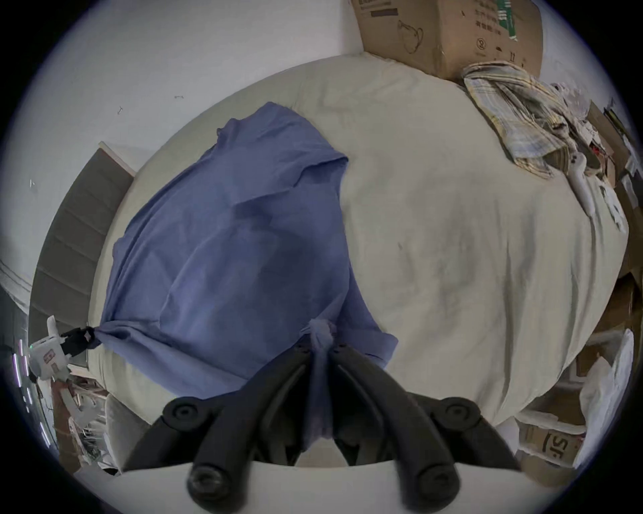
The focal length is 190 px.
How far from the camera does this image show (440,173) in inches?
6.56

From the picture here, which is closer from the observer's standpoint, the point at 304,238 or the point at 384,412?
the point at 384,412

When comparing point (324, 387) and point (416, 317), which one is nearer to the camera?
point (324, 387)

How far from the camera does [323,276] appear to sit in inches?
6.23

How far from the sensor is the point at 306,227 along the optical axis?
0.586 feet

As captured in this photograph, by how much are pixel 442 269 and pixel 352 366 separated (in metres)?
0.108

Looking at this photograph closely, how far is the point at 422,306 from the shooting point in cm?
12.6

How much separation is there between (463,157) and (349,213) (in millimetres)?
168

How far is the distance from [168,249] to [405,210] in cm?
33.9

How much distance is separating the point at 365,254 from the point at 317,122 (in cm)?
24.4

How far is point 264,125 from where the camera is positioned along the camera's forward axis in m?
0.287

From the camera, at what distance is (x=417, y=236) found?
0.148 meters

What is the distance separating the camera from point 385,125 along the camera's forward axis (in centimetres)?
21.8

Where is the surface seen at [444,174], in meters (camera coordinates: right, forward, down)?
(0.133, 0.165, -0.089)

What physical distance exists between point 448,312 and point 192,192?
1.283 feet

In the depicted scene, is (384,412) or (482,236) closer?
(384,412)

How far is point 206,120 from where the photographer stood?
514 millimetres

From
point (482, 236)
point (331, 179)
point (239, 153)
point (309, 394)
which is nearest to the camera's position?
point (309, 394)

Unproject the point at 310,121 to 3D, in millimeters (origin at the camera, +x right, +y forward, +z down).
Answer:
(-18, 265, -226)

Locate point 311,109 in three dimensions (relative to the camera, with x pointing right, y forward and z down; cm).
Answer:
(-1.9, 28.7, -27.7)

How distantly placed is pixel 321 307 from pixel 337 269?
3.3 cm

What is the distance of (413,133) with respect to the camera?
0.201 m

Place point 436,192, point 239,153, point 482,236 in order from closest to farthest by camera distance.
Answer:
point 482,236, point 436,192, point 239,153
